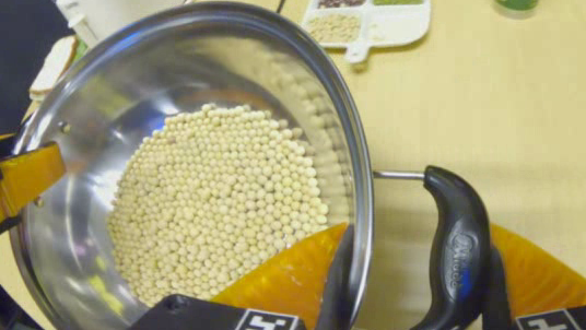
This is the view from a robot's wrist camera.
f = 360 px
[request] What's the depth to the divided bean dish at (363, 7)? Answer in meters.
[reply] 0.379 m
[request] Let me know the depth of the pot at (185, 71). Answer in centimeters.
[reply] 25.0 cm
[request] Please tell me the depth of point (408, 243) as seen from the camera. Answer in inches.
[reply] 10.7 in
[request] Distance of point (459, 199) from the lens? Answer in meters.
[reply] 0.122 m
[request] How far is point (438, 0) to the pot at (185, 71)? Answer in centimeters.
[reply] 34.1 cm
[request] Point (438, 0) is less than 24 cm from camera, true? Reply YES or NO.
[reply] NO
